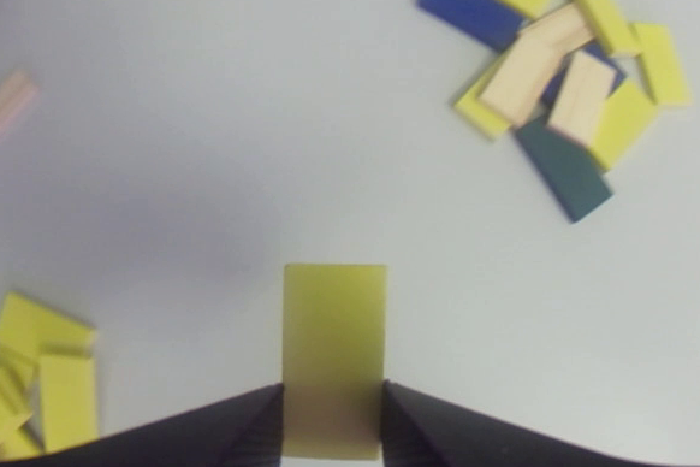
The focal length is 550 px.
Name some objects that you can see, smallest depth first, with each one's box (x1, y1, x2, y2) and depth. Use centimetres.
1. dark green block: [516, 114, 612, 223]; 19.6 cm
2. light wooden block: [547, 52, 616, 147]; 19.6 cm
3. light wooden block: [480, 37, 563, 128]; 19.7 cm
4. light wooden block: [520, 2, 595, 55]; 20.9 cm

